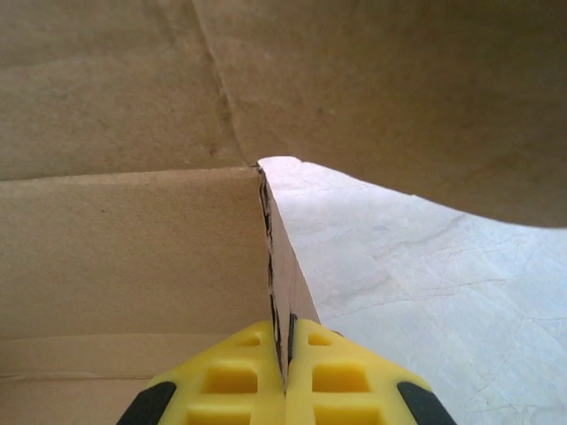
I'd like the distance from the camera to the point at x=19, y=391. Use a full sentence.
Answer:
Looking through the camera, the point at x=19, y=391 is about 22.9 cm away.
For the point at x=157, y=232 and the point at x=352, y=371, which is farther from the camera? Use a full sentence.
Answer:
Of the point at x=157, y=232 and the point at x=352, y=371, the one sitting further away is the point at x=157, y=232.
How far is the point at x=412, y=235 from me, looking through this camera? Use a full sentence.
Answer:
The point at x=412, y=235 sits 30.1 cm from the camera.
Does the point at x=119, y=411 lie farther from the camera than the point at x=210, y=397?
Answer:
yes
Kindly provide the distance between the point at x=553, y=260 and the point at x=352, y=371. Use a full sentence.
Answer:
The Euclidean distance from the point at x=553, y=260 to the point at x=352, y=371 measures 27.1 cm.
